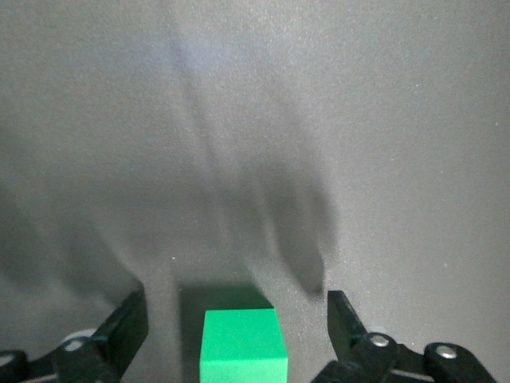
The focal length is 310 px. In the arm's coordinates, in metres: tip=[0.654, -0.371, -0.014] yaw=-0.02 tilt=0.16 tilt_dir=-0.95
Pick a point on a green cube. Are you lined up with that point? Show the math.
Green cube: at (243, 346)
Spot straight below the gripper: (238, 311)
Offset right in the picture ~ 0.001 m
Offset up in the picture ~ 0.010 m, after correcting for the viewing angle (in raw pixels, the point is below the landing spot)
Picture right, in the arm's axes = (cos(yaw), sin(yaw)) = (cos(-0.02), sin(-0.02)) = (1.000, -0.020)
Picture up, in the arm's axes = (-sin(yaw), cos(yaw)) = (0.020, 1.000)
Move = offset right * picture right + offset up * picture up = 0.001 * (1.000, -0.020) + 0.010 * (0.020, 1.000) = (0.001, 0.010) m
Target = tip + move = (0.654, -0.371) + (0.001, 0.010) = (0.655, -0.361) m
Distance to move = sqrt(0.001**2 + 0.010**2) = 0.010 m
Lined up (within 0.02 m)? 0.010 < 0.02, so yes
